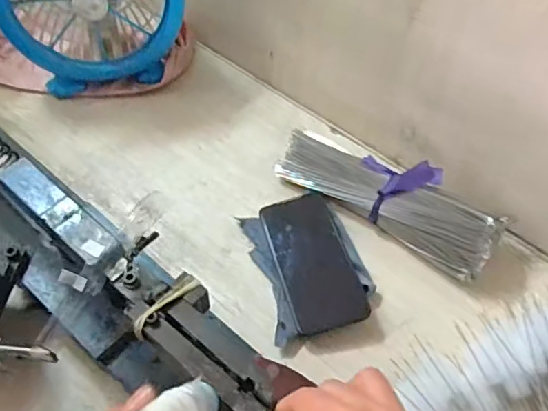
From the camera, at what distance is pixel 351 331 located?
52.9 cm

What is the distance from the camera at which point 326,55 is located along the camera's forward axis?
0.635 metres

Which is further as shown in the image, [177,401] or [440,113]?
[440,113]

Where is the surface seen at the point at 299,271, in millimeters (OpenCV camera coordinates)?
(27, 70, 550)

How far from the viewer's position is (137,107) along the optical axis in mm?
708

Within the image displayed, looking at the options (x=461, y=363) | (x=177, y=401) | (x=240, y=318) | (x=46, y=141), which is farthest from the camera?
(x=46, y=141)

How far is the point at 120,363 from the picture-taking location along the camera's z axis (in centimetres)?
46.5

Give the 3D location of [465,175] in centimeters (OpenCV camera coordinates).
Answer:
(22.4, -3.5, 60.1)

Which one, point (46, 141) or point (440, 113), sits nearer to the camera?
point (440, 113)

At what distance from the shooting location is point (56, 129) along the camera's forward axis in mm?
685

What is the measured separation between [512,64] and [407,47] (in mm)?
109

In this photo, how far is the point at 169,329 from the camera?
358 millimetres

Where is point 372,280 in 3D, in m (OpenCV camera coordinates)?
(0.108, 0.082, 0.563)

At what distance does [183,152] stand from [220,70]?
16.2 cm

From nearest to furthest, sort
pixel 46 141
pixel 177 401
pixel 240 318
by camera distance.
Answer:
pixel 177 401 < pixel 240 318 < pixel 46 141

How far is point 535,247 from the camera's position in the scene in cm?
57.8

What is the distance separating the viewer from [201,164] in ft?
2.145

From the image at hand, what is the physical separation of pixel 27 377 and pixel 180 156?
305mm

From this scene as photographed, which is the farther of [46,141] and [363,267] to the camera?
[46,141]

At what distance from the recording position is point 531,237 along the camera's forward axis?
0.574 metres

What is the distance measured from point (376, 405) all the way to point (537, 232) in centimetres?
37.6

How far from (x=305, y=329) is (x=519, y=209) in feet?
0.898
